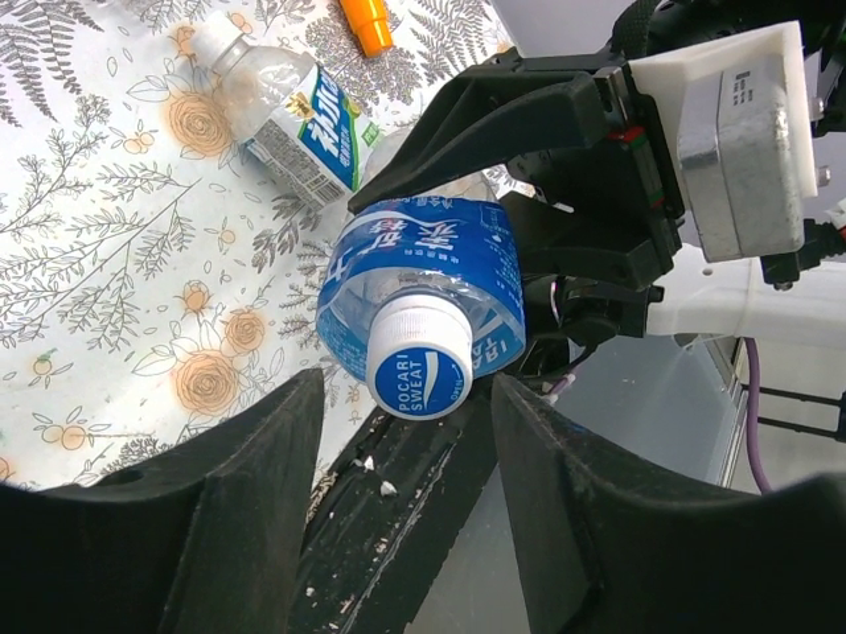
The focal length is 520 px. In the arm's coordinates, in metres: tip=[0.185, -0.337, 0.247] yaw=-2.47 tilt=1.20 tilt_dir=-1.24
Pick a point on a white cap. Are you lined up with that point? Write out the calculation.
White cap: pixel (419, 375)
Where the gripper would land if lowered vertically: (407, 384)
Gap right in the picture: about -0.005 m (measured parallel to the ground, though from here the point appears right of the landing spot)
Gap up in the picture: about 0.002 m
Picture right, in the arm's axes = (cos(yaw), sin(yaw)) = (cos(-2.47), sin(-2.47)) = (-0.783, -0.622)
Picture up, in the arm's axes = (-sin(yaw), cos(yaw)) = (0.622, -0.783)
Move = gap right * picture right + gap up * picture up = -0.005 * (-0.783, -0.622) + 0.002 * (0.622, -0.783) = (0.005, 0.002) m
Target = tip + move = (0.185, -0.337) + (0.005, 0.002) = (0.190, -0.335) m
Length of the move = sqrt(0.005^2 + 0.002^2) = 0.005 m
Lined up (within 0.02 m)? 0.005 < 0.02, so yes
